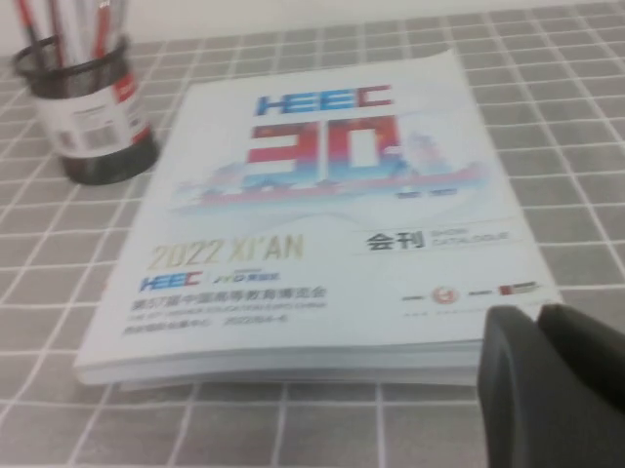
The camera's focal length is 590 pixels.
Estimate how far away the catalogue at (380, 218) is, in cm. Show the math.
Physical size ≈ 21.3 cm
Endpoints: (134, 220), (524, 218)
Apparent size = √((524 - 134)² + (220 - 218)²) = 390 px
Distance = focal length · physical size / apparent size = 590 · 21.3 / 390 = 32.2 cm
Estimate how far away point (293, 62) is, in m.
0.67
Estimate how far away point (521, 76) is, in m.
0.57
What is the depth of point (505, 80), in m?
0.56
